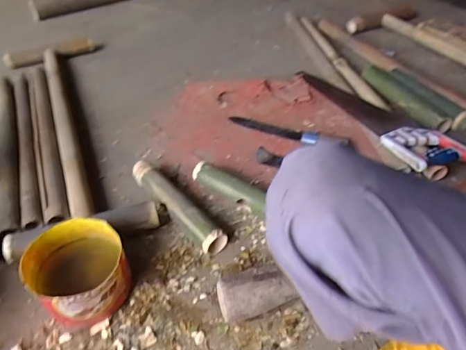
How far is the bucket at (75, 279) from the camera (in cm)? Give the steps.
Edge pixels: (19, 272), (131, 272)
Real size ≈ 19.1 cm
Size in pixels = 131 - 19 = 112 px
Focal length ≈ 390 px
Distance = focal length · real size / size in pixels = 390 · 19.1 / 112 = 66.5 cm
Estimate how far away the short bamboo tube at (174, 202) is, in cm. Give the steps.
Edge pixels: (135, 163), (221, 250)
Real size ≈ 25.4 cm
Size in pixels = √((221 - 135)² + (250 - 163)²) = 122 px
Distance = focal length · real size / size in pixels = 390 · 25.4 / 122 = 81.2 cm
